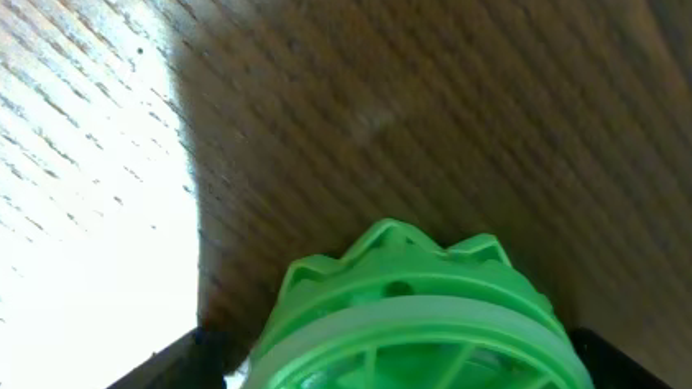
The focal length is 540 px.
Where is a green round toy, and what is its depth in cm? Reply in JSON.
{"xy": [418, 366], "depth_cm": 7.4}
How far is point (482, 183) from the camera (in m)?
0.082
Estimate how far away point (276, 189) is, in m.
0.082
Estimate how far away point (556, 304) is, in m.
0.093
